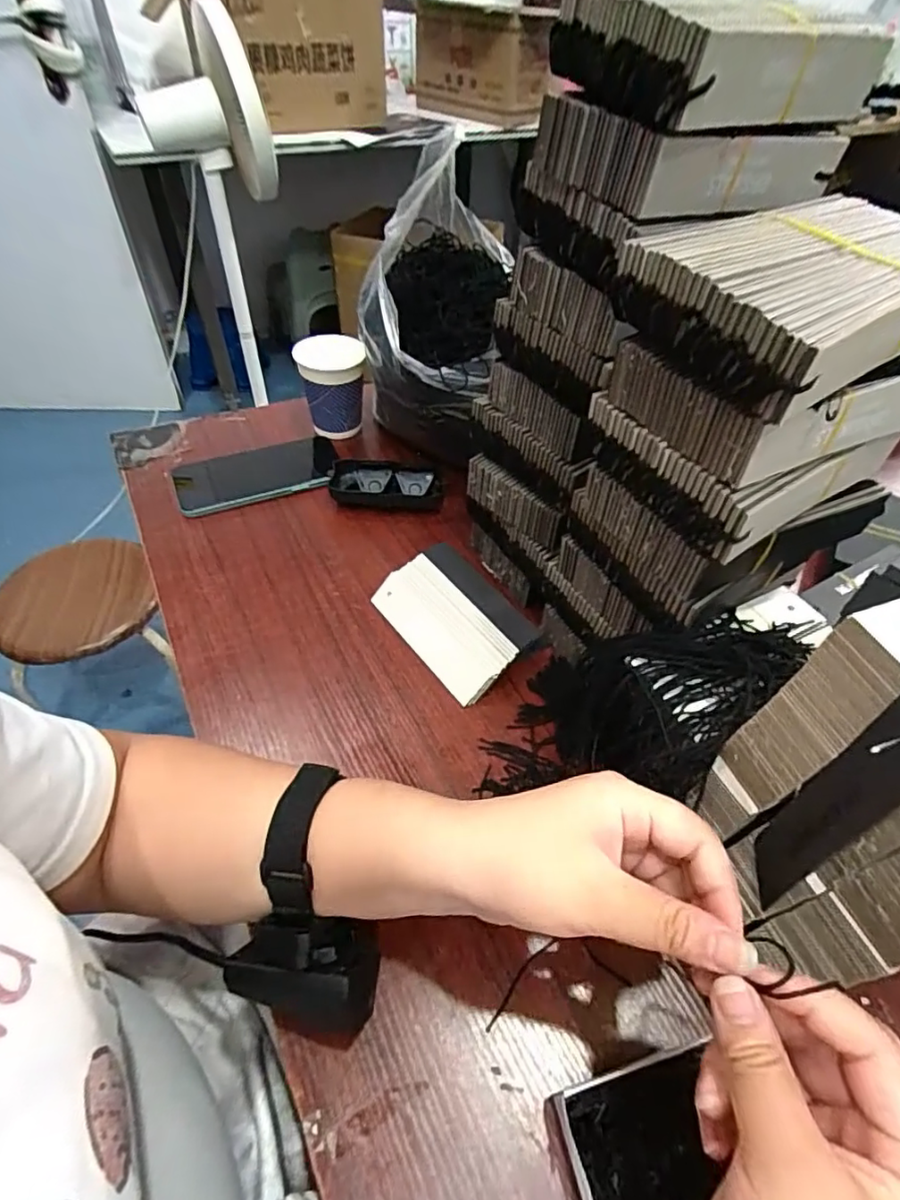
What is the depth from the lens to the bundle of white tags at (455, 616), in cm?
45.7
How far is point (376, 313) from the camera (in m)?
0.483
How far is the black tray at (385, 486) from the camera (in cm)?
56.9
